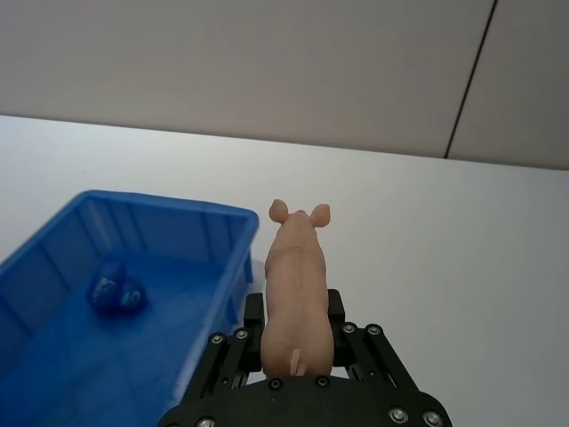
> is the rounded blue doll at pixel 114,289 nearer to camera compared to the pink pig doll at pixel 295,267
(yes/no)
no
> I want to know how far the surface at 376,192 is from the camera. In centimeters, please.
45.1
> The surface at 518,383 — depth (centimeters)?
26.4
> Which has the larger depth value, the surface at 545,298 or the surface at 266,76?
surface at 266,76
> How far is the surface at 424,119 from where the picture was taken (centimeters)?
49.5
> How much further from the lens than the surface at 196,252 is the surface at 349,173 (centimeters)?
13.6
